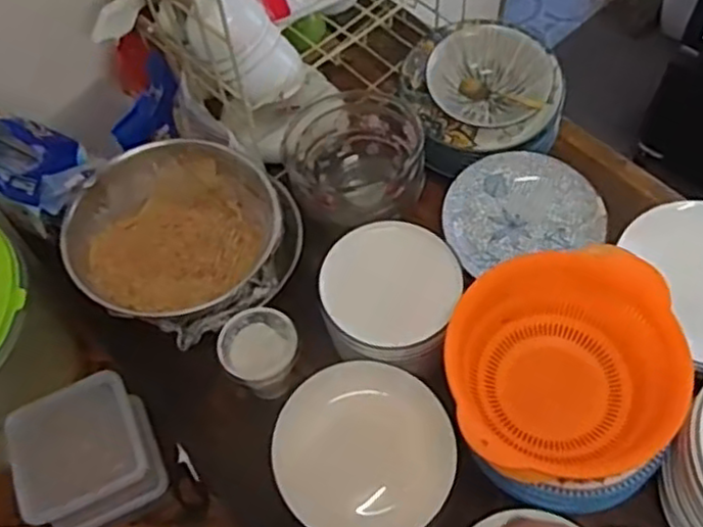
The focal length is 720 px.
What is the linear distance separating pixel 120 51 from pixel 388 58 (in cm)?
42.5

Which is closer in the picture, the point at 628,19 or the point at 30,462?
the point at 30,462

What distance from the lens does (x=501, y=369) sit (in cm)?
80.2

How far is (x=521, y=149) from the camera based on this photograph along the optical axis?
969mm

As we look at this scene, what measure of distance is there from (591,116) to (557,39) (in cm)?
26.9

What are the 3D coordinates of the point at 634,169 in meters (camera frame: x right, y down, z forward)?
(0.406, -0.136, 1.032)

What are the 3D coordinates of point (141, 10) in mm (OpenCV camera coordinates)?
(-280, -338, 959)

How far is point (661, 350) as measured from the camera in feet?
2.314

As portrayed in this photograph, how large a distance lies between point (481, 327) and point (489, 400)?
8.1 centimetres

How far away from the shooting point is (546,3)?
2249mm

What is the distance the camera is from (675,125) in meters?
1.701

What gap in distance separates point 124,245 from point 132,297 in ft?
0.266

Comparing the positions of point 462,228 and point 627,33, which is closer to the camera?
point 462,228

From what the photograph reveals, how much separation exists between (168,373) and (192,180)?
0.981ft

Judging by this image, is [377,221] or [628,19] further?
[628,19]

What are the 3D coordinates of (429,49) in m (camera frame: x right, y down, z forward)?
(0.110, -0.302, 1.012)

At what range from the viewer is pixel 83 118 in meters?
1.075

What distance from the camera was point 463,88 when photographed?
39.86 inches

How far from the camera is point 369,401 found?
80.6cm

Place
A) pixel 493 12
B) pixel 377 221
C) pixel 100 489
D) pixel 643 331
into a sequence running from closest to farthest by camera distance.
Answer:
pixel 643 331 < pixel 100 489 < pixel 377 221 < pixel 493 12

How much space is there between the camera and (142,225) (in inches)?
35.60

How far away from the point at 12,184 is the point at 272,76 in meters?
0.329

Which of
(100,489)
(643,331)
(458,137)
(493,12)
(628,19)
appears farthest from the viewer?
(628,19)
